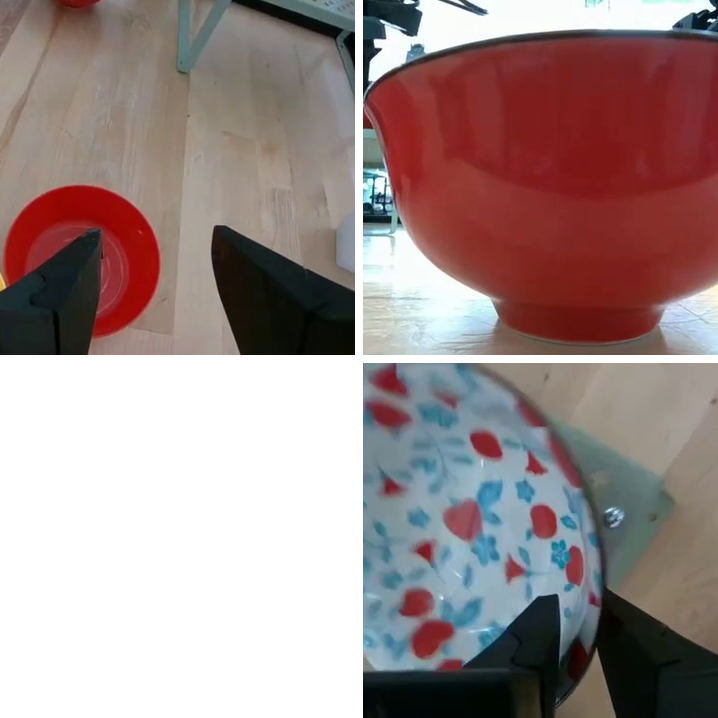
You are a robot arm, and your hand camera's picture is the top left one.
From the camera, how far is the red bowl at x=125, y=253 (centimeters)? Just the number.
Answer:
29.4
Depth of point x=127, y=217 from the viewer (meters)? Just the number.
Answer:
0.284
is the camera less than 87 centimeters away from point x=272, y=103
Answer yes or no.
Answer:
yes
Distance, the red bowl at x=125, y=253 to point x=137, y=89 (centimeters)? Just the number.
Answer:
21.6
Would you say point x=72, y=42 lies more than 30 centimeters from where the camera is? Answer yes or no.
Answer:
yes
